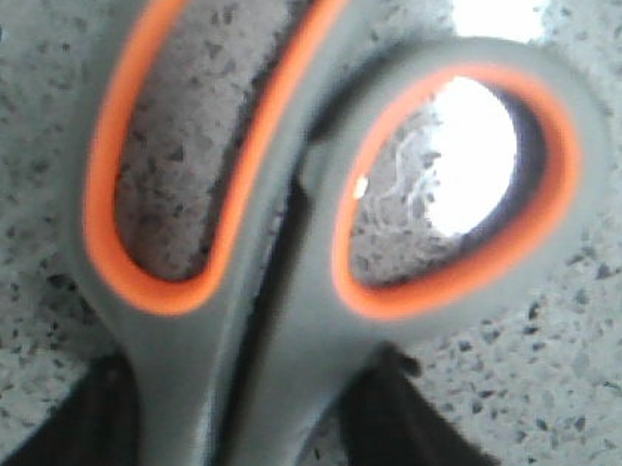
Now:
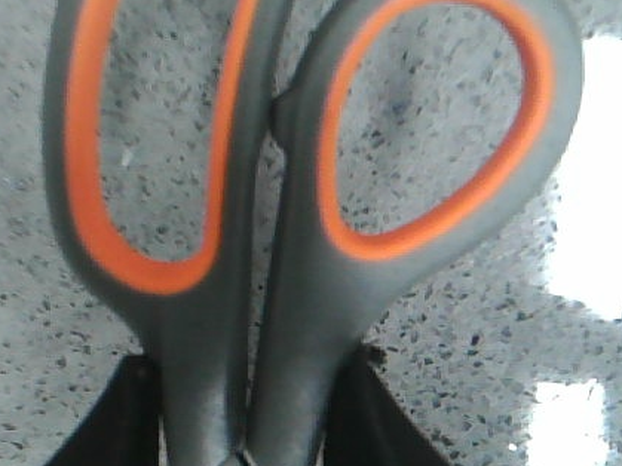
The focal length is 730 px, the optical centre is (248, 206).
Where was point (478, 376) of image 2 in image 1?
[539, 363]
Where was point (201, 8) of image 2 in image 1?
out of view
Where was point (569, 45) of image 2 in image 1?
moved
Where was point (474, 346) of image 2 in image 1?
[534, 321]
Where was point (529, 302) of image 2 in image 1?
[617, 250]
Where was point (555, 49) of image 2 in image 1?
moved
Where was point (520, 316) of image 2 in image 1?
[603, 273]
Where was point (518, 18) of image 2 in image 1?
moved
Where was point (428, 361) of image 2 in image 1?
[465, 346]
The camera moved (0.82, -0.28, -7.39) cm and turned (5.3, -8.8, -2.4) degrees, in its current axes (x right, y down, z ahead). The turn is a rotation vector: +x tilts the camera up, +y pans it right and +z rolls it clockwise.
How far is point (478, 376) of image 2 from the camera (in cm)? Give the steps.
Same point in image 1: (539, 363)
Lens distortion: small
Without the rotation = (539, 363) rotated by (-5.3, 8.8, 2.4) degrees = (680, 467)
Parallax in x = 680 - 478 = 202 px
Pixels from centre = 680 - 248 = 432 px
Depth = (focal length × move right - pixels from centre × move ahead) / parallax = (730 × 0.82 - 432 × (-7.39)) / 202 = (598.6 - (-3192.48)) / 202 = 3791.08 / 202 = 18.8 cm
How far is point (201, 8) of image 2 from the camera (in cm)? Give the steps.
Same point in image 1: out of view, so can't triangulate
Depth by eye ≈ 19.6 cm
